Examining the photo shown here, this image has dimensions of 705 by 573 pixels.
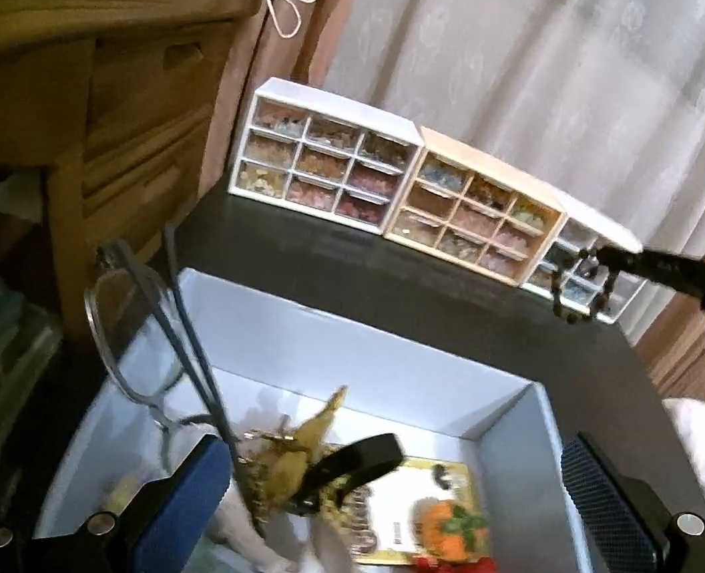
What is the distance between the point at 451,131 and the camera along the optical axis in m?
0.909

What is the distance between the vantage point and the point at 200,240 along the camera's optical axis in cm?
35.4

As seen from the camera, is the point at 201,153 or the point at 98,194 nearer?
the point at 98,194

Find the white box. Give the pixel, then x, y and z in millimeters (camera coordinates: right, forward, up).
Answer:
(553, 527), at (100, 163, -122)

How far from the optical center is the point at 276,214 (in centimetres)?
43.1

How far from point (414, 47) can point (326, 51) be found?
0.643 feet

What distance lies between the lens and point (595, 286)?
0.492m

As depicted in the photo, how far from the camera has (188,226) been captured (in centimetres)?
36.5

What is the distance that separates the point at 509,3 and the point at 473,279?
70.5 centimetres

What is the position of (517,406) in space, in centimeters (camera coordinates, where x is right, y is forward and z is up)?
(10.4, 23.8, -7.5)

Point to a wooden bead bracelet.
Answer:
(584, 285)

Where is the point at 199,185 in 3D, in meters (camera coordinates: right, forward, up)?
(-0.313, 0.784, 0.208)

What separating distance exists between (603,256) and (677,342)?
1067 mm

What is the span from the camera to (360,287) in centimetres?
37.5

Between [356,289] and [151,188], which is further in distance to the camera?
[151,188]

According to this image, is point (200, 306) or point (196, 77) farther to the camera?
point (196, 77)

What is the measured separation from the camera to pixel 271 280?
0.341 m

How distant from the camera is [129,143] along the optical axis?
40.9 cm

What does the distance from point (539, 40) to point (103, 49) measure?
86.0 centimetres
